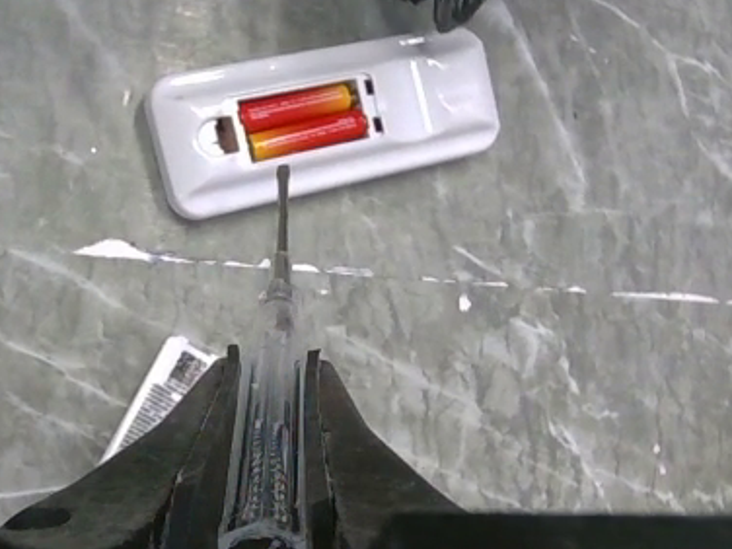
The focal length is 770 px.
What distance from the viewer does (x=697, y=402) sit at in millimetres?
368

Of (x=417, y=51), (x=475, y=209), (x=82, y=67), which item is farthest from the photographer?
(x=475, y=209)

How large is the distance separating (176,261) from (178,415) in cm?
16.2

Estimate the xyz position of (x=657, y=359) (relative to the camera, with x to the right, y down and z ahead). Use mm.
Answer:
(131, 38, 358)

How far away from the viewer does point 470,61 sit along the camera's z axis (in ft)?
0.965

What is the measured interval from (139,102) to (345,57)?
0.243 feet

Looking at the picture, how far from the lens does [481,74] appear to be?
29.7cm

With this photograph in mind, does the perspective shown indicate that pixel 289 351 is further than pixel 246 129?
No

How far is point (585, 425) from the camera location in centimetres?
34.0

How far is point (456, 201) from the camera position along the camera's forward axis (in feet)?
1.029

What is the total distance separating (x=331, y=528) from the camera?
0.073 m

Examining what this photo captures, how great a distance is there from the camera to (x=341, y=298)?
29.2cm

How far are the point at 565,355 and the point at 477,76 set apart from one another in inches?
4.89

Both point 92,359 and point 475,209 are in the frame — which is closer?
point 92,359

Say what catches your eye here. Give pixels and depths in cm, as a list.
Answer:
- screwdriver [269,446]: 12.2 cm

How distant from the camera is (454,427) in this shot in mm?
312

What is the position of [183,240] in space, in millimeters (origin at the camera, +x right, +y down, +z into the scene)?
(-64, -12, 266)

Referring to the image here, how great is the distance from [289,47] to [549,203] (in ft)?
0.423
